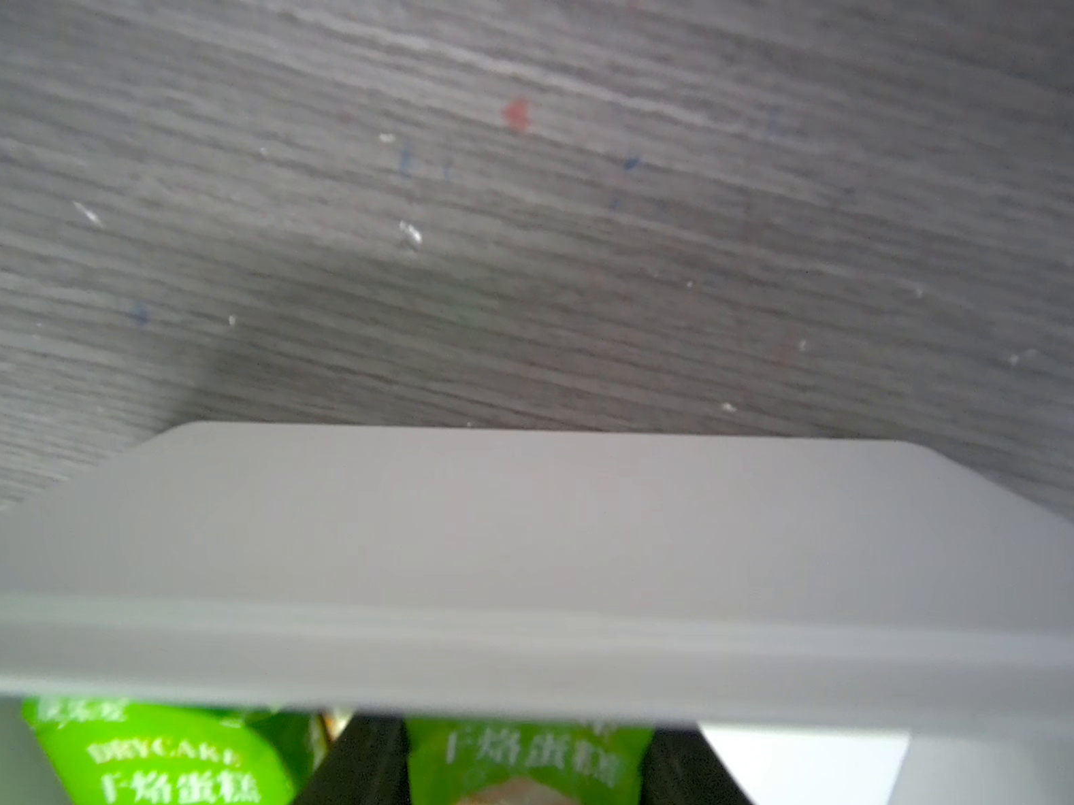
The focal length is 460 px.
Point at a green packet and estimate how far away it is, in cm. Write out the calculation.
Location: (483, 767)
Edges: (408, 767), (640, 767)
Size in the image = 640 - 408 = 232 px
True size ≈ 3.4 cm
Distance = focal length × true size / size in the image = 460 × 3.4 / 232 = 6.7 cm
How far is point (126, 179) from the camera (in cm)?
8.3
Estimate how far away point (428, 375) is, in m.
0.09
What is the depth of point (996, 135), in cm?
7.5
